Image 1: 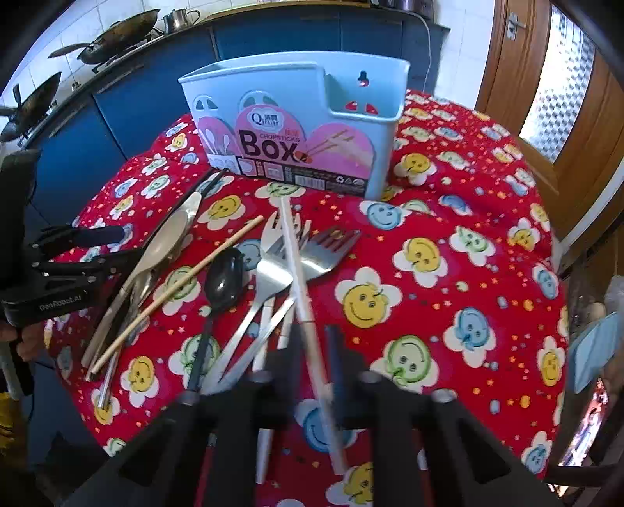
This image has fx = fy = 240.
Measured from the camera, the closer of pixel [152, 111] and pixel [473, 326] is pixel [473, 326].
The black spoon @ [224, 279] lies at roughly 142 millimeters from the camera.
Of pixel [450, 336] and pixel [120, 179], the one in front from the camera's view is pixel [450, 336].
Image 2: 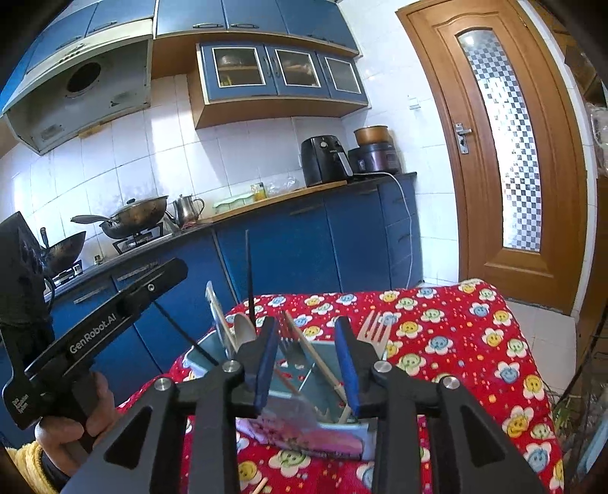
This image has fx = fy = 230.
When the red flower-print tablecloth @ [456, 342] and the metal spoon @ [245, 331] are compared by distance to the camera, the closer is the metal spoon.
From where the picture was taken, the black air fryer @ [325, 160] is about 1144 millimeters away.
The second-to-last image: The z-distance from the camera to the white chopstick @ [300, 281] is 138 millimeters.
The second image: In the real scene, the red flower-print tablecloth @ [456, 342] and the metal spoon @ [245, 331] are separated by 274 millimeters, point to point.
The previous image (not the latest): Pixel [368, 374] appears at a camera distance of 80 millimeters.
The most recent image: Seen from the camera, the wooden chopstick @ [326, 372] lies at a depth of 195 millimeters.
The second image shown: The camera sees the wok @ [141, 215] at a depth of 698 millimeters.
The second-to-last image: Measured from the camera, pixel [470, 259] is 147 millimeters away.
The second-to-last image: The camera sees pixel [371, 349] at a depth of 125 millimeters.
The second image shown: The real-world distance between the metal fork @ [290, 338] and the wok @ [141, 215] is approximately 820 millimeters.
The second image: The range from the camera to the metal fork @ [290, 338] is 192 millimeters.
